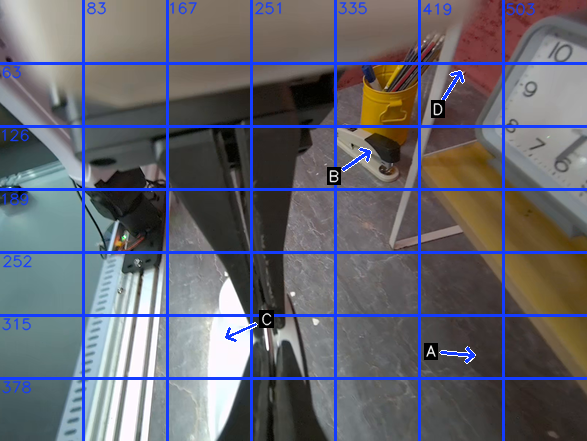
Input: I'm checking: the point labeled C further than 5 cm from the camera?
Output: yep
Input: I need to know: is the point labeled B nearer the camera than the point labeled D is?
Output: yep
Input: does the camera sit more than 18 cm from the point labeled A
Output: yep
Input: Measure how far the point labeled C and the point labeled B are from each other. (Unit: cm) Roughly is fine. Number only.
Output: 43
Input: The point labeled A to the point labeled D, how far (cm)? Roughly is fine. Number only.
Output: 61
